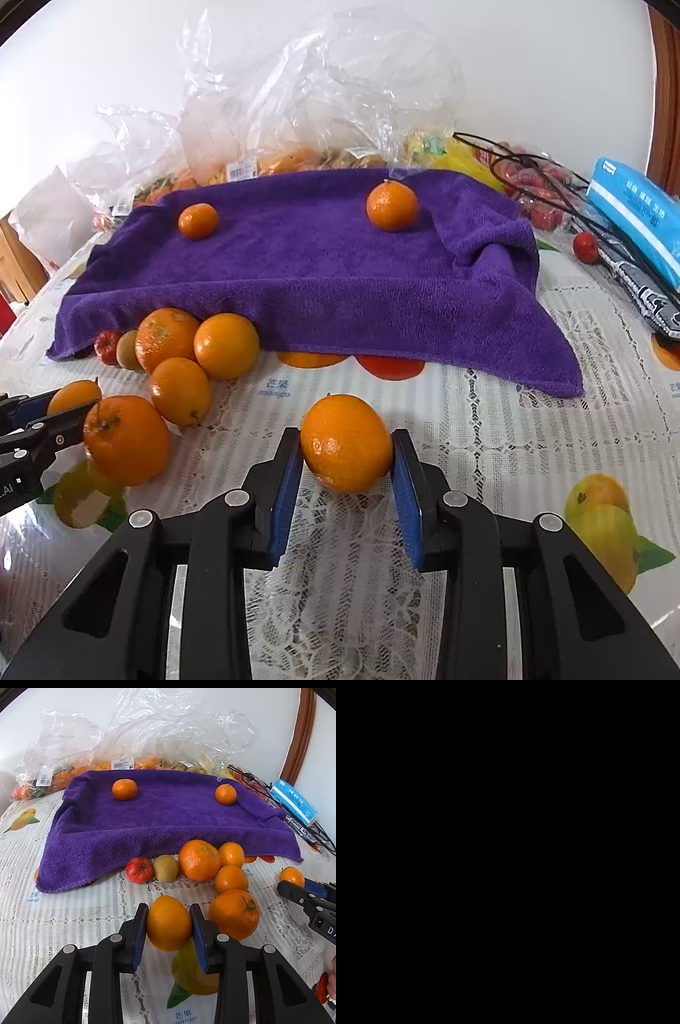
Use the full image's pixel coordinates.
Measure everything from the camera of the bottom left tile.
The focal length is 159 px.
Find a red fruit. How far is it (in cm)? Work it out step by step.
Position in the image: (139, 869)
Edge pixels: (125, 873), (152, 867)
Apparent span = √((152 − 125)² + (873 − 867)²) = 28 px
True span ≈ 2.5 cm
Depth = focal length × true span ÷ apparent span = 159 × 2.5 ÷ 28 = 14.2 cm
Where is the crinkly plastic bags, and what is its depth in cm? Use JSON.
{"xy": [146, 739], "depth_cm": 25.5}
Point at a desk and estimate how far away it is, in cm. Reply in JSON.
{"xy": [42, 920], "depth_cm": 10.4}
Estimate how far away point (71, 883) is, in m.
0.126
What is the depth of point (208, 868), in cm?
14.2
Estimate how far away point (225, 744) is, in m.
0.218
